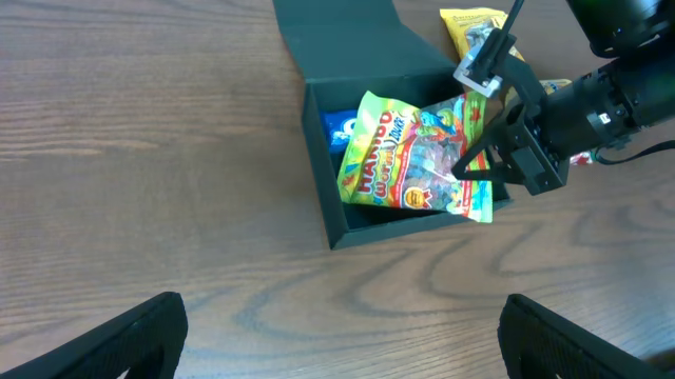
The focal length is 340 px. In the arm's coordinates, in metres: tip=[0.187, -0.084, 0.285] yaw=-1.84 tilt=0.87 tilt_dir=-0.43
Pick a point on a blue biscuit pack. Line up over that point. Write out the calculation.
Blue biscuit pack: pixel (339, 120)
Spot straight below the gripper: (285, 326)
Offset right in the image ≈ 0.047 m
Offset up in the image ≈ 0.240 m
Image right, in the arm's axes = (cos(yaw), sin(yaw)) = (cos(-1.84), sin(-1.84)) = (-0.266, -0.964)
Image up, in the arm's axes = (-sin(yaw), cos(yaw)) = (0.964, -0.266)
Move = offset right × image right + offset up × image up = 0.047 × (-0.266, -0.964) + 0.240 × (0.964, -0.266) = (0.219, -0.109) m
New position = tip + move = (0.187, -0.084) + (0.219, -0.109) = (0.406, -0.193) m
Distance to move = √(0.219² + (-0.109)²) = 0.245 m
Lined up before the move (within 0.02 m)? 0.245 ≥ 0.02, so no
